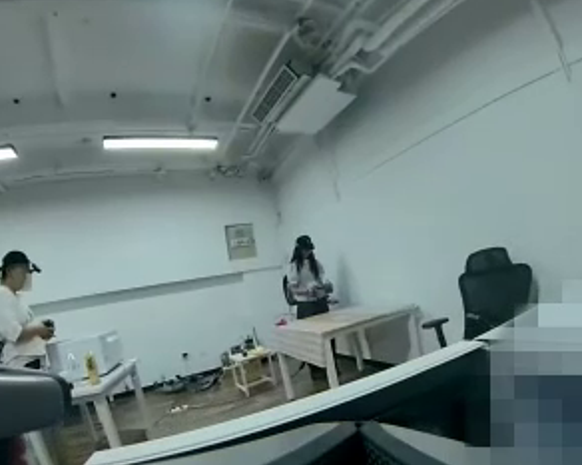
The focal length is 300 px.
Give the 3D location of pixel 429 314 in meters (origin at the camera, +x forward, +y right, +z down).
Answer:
(2.352, 1.187, 0.698)

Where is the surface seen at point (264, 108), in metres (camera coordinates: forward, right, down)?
(3.159, -0.306, -1.283)

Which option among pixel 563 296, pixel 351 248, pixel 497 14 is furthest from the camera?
pixel 351 248

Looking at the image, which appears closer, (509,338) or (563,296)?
(509,338)

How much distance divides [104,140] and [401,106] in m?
2.916

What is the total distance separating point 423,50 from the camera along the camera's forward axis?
234.7cm

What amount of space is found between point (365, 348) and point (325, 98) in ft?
8.770

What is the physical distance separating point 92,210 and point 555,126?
540.5cm

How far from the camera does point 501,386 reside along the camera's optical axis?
0.239 meters

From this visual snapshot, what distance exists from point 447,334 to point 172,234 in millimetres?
4042

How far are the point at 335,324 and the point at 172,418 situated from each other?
202.1cm

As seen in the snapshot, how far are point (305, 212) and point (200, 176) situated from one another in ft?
6.159

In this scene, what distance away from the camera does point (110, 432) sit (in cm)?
143.1

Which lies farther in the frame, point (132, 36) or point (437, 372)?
point (132, 36)

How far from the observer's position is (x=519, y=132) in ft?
5.321

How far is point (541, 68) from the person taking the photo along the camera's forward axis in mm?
1441

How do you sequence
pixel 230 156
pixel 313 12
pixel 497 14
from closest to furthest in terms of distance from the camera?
pixel 497 14 → pixel 313 12 → pixel 230 156

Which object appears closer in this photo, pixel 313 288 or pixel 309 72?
pixel 309 72

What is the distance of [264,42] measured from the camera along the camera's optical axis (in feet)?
9.270

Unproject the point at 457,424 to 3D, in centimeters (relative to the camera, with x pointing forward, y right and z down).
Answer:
(22.9, 15.8, 18.9)

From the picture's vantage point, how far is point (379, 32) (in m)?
2.010

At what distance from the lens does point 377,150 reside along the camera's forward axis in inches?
115.85

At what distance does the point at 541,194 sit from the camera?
1.495 m
